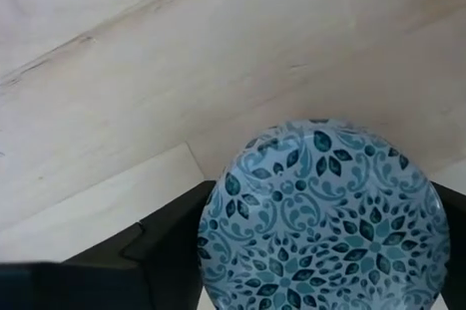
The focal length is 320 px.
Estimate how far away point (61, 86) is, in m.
0.108
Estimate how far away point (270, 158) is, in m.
0.073
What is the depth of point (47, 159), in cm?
11.3
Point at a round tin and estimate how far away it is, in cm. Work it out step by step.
Position in the image: (321, 215)
Edges: (202, 214), (445, 214)
Span in the image = 445 - 202 = 243 px
True span ≈ 5.8 cm
Distance from the camera = focal length × true span / span in the image = 320 × 5.8 / 243 = 7.6 cm
